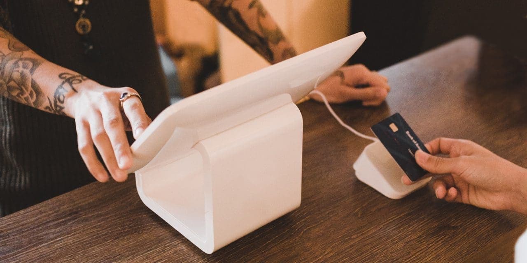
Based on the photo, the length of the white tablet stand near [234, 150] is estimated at 12.6 in.
